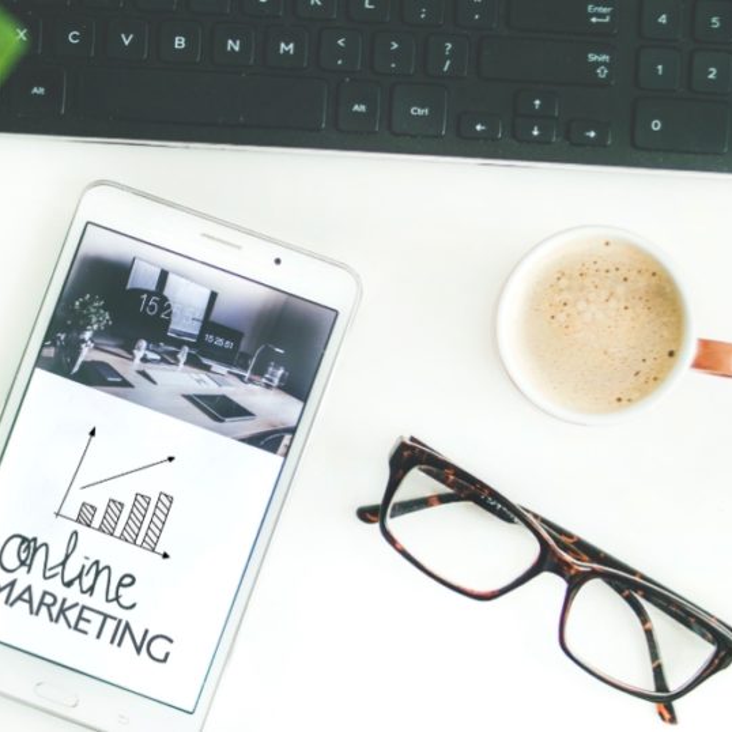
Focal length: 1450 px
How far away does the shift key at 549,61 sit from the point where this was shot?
Looks like 526 mm.
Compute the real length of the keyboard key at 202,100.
It's 90 mm long.
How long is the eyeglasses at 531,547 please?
Probably 142 mm.
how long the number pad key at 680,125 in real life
It comes to about 34 mm.
